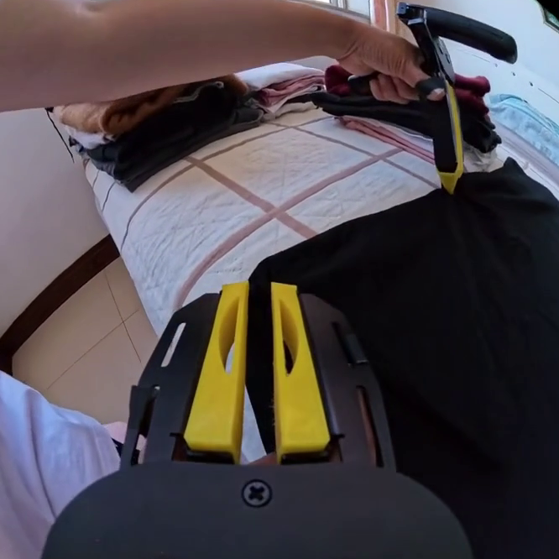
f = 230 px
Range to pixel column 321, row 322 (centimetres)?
Approx. 9.6cm
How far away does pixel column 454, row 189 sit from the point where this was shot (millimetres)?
Approx. 248mm
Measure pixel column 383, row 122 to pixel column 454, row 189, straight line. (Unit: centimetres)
Approx. 21.7cm
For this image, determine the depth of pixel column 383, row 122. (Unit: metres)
Approx. 0.371m
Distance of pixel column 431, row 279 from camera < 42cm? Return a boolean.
True
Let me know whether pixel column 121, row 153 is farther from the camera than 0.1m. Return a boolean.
True
